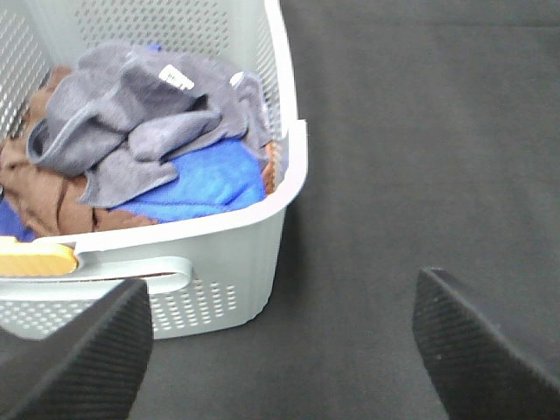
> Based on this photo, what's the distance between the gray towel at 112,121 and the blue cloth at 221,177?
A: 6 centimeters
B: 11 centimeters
B
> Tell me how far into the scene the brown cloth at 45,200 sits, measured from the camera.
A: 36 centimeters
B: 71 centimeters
A
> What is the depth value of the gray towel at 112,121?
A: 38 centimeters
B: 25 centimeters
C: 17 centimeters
A
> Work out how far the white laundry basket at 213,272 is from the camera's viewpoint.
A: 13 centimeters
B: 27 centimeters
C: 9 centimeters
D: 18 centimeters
B
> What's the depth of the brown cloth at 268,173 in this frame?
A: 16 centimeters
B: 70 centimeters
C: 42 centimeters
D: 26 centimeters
C
